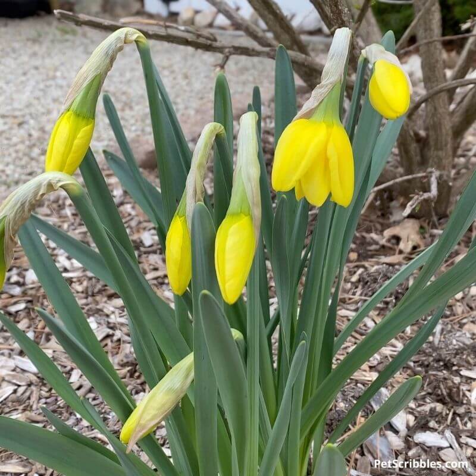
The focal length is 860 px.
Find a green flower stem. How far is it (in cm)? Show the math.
Position in the image: (158, 132)
Edge pixels: (144, 41), (167, 229)
Apparent size = √((167 - 144)² + (229 - 41)²) = 189 px
True size ≈ 8.4 cm
Distance = focal length × true size / apparent size = 860 × 8.4 / 189 = 38.2 cm
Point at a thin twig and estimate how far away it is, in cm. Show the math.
Position in the image: (194, 41)
Edge pixels: (54, 12), (321, 65)
Apparent size = √((321 - 54)² + (65 - 12)²) = 272 px
True size ≈ 20.3 cm
Distance = focal length × true size / apparent size = 860 × 20.3 / 272 = 64.2 cm
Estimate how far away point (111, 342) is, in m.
0.658
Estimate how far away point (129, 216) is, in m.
0.863
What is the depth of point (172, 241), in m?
0.327
